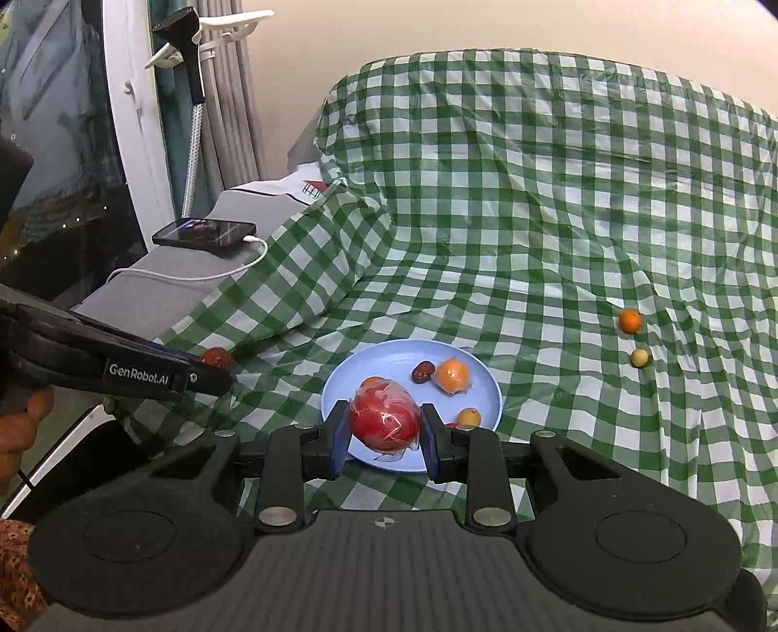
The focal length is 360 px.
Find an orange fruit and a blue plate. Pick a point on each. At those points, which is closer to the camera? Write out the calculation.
Orange fruit: at (452, 374), depth ≈ 40.8 cm
Blue plate: at (393, 359), depth ≈ 46.6 cm
Comparison: 40.8 < 46.6
Closer: orange fruit
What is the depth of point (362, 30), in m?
0.73
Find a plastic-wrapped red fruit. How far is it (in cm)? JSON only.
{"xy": [384, 415], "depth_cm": 12.7}
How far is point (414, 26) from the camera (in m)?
0.68
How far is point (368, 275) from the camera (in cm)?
66.3
